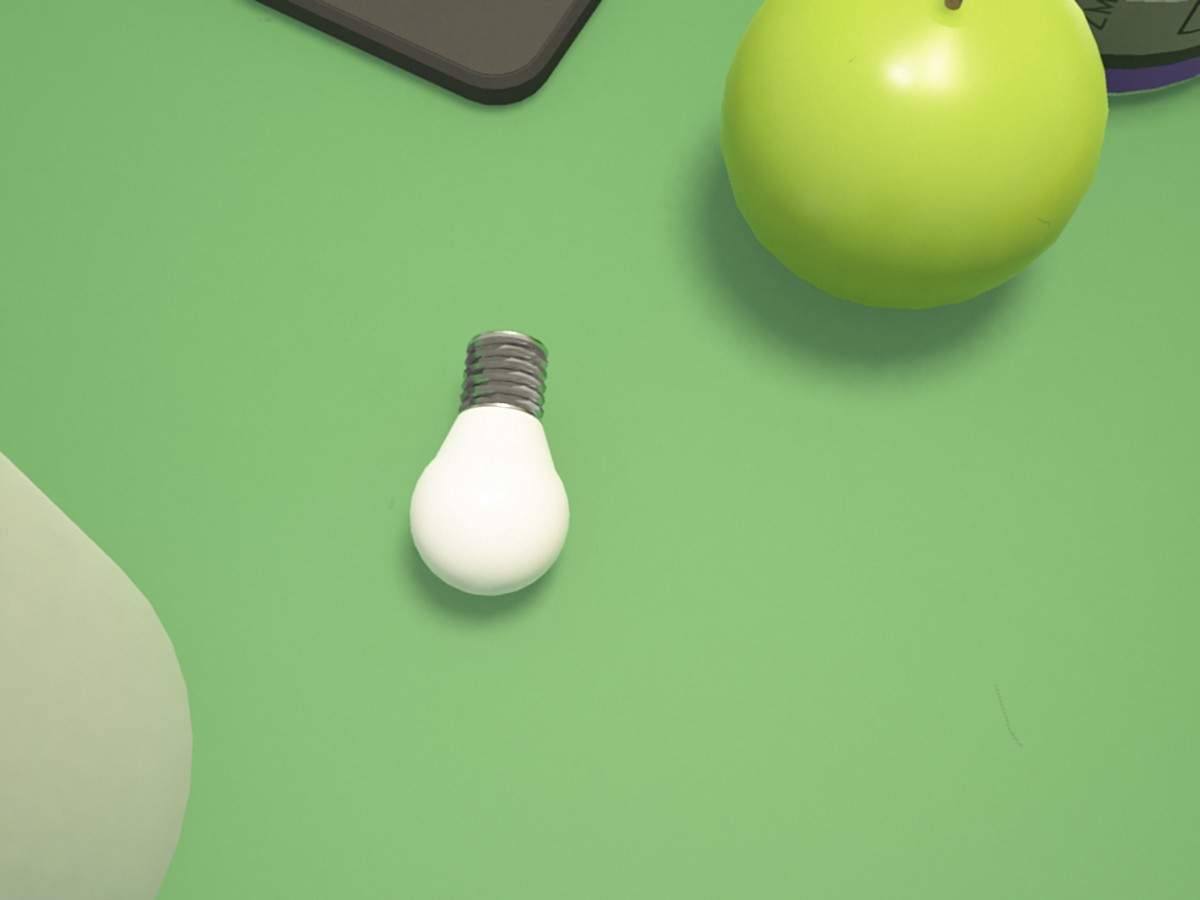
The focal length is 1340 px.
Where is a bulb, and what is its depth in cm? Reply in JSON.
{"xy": [493, 476], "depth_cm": 20.1}
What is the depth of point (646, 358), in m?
0.24
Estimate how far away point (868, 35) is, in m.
0.20
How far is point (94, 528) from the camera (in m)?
0.22
